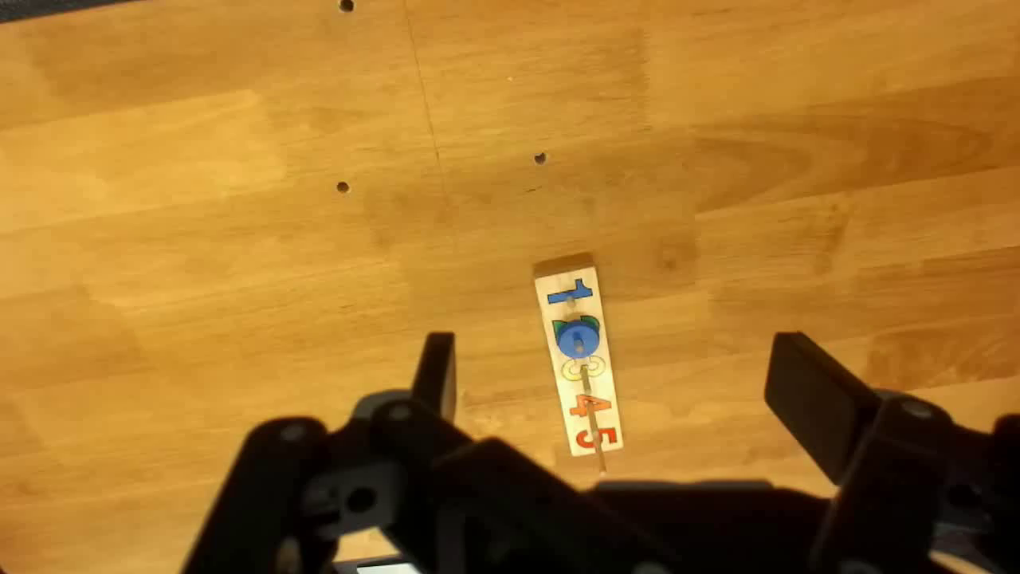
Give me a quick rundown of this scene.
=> A black two-jaw gripper is open above a light wooden surface with a few dark holes in it. Between and beyond the jaws lies a narrow wooden board printed with colored numbers 1 to 5 and fitted with upright pegs. A round blue piece sits at the number 2.
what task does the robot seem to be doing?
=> It looks like handling a counting or stacking toy, maybe putting pieces on or taking them off its pegs, though one frame doesn't show which.
open gripper how much for the object seen at (x=567, y=391)?
=> 0.054 m
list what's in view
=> A wooden surface with small holes, a numbered peg board, a blue round piece on it, and a black gripper.
